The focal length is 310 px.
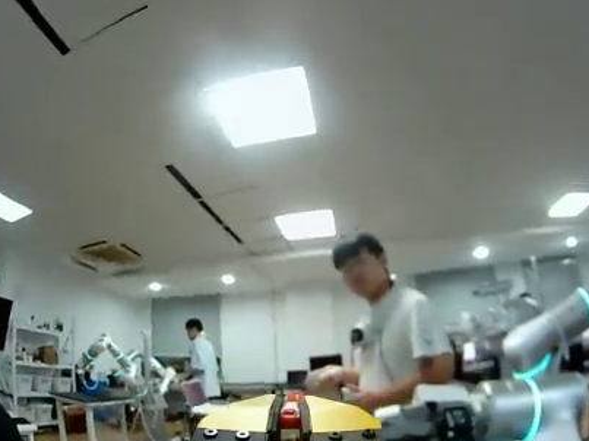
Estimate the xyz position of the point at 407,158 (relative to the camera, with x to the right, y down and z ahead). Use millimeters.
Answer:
(920, -533, 2413)

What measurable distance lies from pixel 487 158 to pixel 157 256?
404.5 cm

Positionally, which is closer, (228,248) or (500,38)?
(500,38)

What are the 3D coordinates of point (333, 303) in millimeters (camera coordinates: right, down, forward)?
(659, 1364, 4987)

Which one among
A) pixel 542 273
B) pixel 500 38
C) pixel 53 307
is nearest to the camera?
pixel 500 38

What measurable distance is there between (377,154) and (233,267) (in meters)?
2.755

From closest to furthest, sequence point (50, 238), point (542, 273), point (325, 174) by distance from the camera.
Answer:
point (325, 174) → point (50, 238) → point (542, 273)

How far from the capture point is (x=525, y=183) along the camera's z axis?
8.747 ft

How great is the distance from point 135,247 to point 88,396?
1.991 m

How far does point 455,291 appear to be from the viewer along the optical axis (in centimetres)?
472.6

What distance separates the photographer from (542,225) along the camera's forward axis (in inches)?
143.16

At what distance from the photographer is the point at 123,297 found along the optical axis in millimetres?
5201

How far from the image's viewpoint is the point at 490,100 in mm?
1730

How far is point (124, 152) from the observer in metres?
2.062

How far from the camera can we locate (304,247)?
405.1 cm

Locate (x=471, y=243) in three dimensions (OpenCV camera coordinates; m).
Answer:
(2.556, 0.254, 3.964)

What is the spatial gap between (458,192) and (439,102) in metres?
1.347

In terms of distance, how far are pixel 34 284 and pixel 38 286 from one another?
89 mm

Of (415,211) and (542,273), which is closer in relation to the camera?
(415,211)

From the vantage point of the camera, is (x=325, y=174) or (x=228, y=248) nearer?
(x=325, y=174)

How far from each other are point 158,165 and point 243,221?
3.972 ft

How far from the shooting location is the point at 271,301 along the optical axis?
5.208m

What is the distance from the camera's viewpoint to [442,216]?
3366 mm
